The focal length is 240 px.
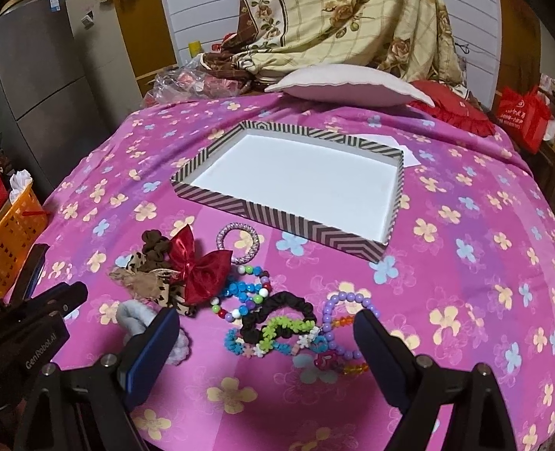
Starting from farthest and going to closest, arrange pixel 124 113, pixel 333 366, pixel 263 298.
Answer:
1. pixel 124 113
2. pixel 263 298
3. pixel 333 366

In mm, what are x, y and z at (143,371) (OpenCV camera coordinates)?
(-48, 52, 64)

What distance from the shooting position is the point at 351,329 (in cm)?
21.3

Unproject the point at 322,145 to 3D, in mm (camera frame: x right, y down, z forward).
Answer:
(88, -155, 435)

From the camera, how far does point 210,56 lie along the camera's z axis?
84.1cm

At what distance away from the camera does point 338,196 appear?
34.3 centimetres

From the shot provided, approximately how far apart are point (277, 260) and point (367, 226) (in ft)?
0.421

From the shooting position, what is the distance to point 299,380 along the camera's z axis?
0.184 meters

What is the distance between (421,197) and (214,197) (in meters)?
0.325

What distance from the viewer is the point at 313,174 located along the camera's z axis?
0.382 meters

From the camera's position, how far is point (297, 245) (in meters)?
0.291

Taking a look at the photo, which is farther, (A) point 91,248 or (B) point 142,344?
(A) point 91,248

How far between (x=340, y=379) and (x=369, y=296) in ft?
0.310

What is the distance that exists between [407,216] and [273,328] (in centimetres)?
24.6

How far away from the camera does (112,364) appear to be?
5.7cm

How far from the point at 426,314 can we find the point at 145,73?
1.685 m

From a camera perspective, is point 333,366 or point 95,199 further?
point 95,199

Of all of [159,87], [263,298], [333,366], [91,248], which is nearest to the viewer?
[333,366]

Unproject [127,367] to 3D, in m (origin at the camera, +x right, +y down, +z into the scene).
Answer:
(-0.051, 0.047, 0.058)

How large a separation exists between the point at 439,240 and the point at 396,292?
11.6 centimetres

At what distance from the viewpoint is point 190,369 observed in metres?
0.194

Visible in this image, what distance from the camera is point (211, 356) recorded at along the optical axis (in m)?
0.203

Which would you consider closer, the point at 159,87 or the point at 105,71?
the point at 159,87
